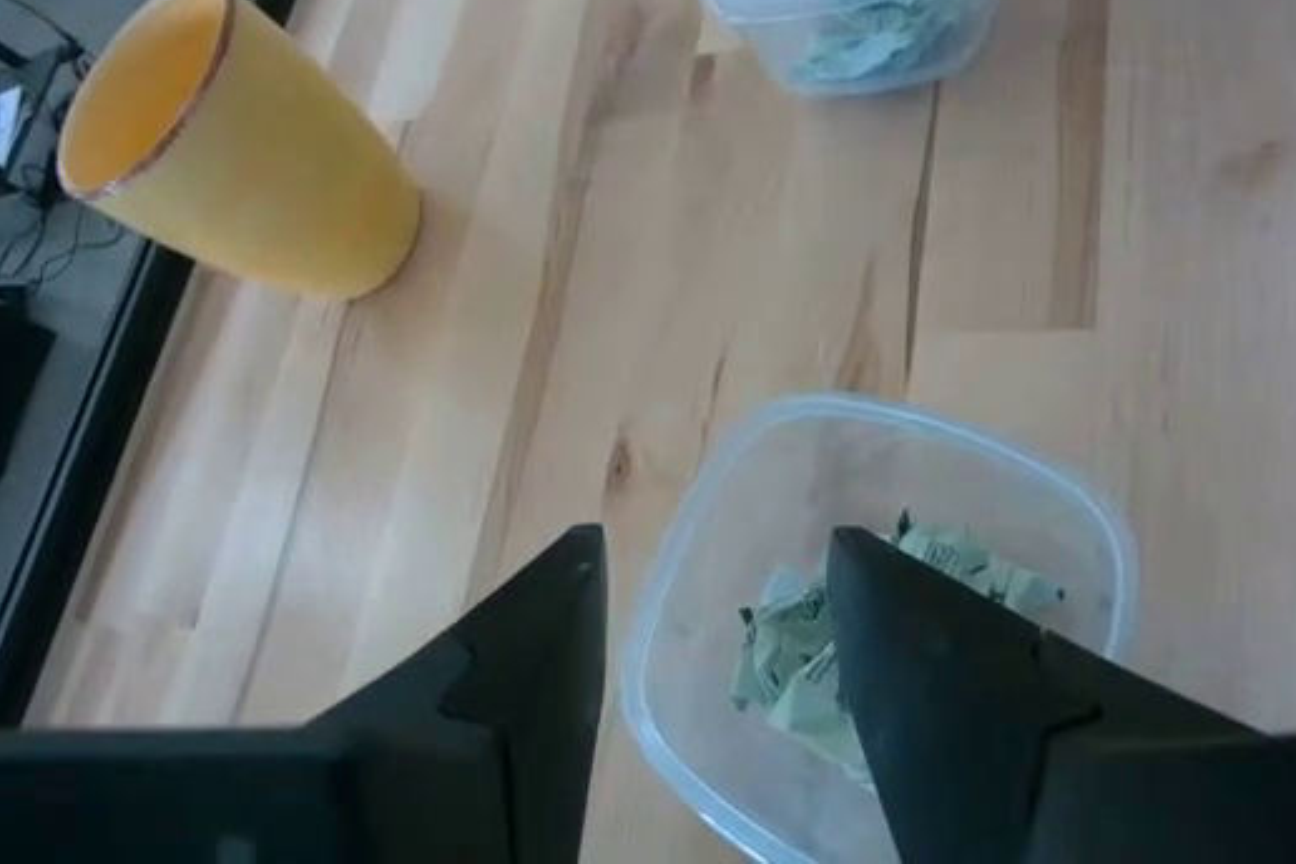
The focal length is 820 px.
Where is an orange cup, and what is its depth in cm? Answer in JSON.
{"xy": [222, 149], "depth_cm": 25.1}
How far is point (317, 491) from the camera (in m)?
0.310
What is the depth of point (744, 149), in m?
0.267
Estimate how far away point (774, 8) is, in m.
0.212
